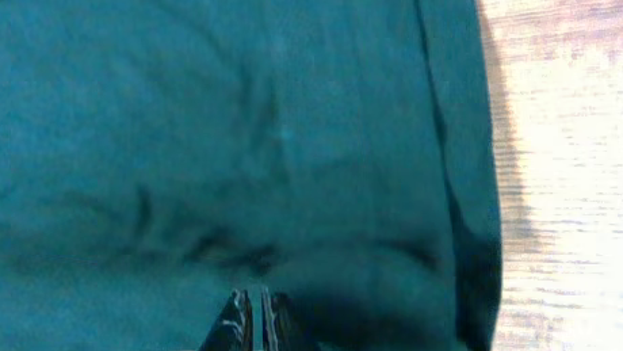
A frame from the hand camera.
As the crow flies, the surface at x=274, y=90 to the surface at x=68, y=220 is 110 millimeters.
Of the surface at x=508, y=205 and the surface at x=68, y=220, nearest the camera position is the surface at x=508, y=205.
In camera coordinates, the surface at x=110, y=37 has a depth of 180 millimeters.
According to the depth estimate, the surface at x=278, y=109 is 157 millimeters from the camera.
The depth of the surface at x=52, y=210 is 187 millimeters.
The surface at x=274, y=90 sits 157 millimeters from the camera.
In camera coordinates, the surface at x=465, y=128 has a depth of 138 millimeters.
